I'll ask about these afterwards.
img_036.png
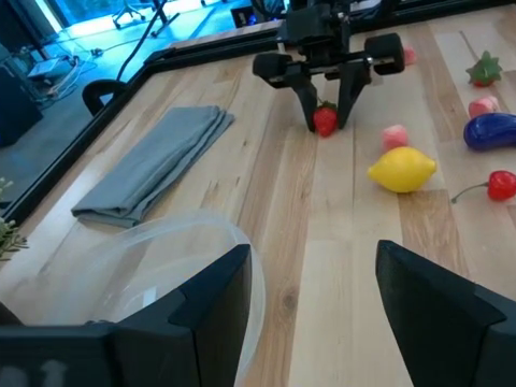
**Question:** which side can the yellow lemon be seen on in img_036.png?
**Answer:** right

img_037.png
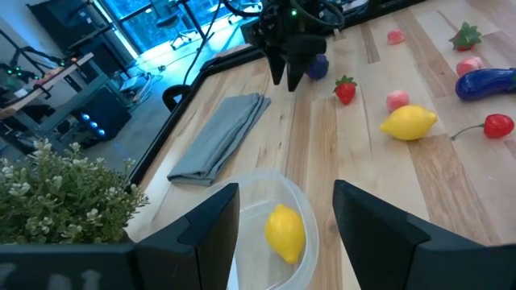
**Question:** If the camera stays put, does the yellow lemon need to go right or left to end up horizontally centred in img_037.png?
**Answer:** left

